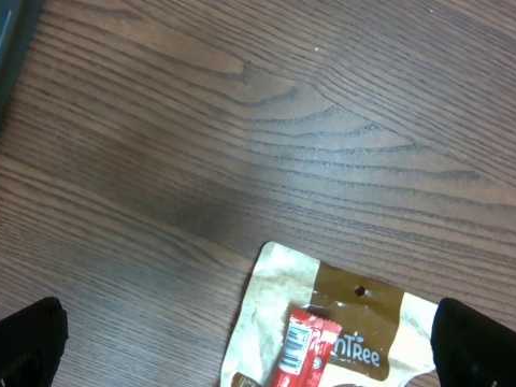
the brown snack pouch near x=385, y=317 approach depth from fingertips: 12 cm.
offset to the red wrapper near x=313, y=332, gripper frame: Right: 5 cm, down: 11 cm and forward: 10 cm.
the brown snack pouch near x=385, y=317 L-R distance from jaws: Right: 10 cm.
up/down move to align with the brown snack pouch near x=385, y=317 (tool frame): Down: 12 cm.
